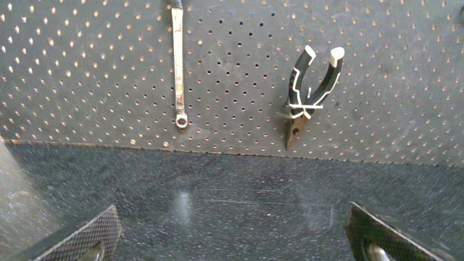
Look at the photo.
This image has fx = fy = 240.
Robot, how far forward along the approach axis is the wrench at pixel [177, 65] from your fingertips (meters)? 0.245 m from the fingertips.
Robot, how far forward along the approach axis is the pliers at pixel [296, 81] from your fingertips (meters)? 0.214 m from the fingertips.
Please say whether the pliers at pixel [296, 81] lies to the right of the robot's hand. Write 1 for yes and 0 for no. 1
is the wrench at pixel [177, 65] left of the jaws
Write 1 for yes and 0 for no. 1
